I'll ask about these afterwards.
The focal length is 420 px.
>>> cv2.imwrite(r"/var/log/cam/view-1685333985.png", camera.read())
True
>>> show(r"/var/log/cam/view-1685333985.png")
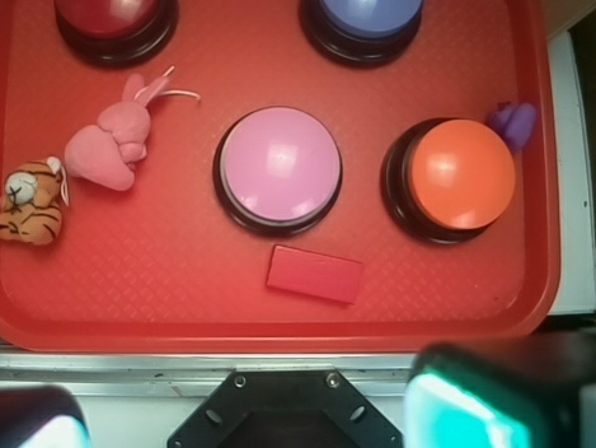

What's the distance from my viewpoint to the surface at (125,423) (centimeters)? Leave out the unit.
25.9
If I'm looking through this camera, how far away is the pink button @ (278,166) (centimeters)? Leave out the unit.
26.6
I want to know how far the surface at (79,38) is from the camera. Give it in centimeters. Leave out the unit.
27.1
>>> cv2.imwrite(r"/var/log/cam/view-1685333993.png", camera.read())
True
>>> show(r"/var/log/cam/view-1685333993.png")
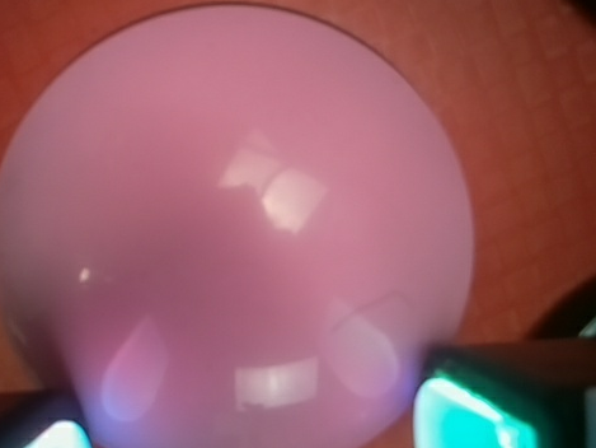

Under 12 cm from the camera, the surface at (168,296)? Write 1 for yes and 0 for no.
1
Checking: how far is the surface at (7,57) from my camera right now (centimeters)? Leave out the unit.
7.9
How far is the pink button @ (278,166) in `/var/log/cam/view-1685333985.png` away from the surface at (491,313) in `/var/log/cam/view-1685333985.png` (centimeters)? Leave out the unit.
18.2
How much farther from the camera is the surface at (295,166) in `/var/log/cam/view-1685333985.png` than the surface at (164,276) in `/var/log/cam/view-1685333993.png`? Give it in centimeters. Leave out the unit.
20.8
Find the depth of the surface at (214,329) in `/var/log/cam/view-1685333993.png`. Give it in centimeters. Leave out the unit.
6.1
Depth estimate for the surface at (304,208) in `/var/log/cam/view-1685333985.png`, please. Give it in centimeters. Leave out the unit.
26.6
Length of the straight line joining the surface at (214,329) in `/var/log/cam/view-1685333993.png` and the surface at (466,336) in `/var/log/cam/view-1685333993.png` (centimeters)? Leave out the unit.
6.4
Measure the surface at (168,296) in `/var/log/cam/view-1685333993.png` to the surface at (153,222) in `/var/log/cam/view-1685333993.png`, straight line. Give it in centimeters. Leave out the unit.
1.1
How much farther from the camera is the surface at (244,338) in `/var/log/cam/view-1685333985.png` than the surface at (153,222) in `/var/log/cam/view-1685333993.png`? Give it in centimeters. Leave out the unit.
21.1
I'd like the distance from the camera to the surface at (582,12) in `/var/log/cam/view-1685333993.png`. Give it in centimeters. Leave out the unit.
9.7
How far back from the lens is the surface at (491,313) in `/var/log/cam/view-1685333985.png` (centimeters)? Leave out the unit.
30.2
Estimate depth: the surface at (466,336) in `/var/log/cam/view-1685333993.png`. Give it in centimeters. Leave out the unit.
9.8
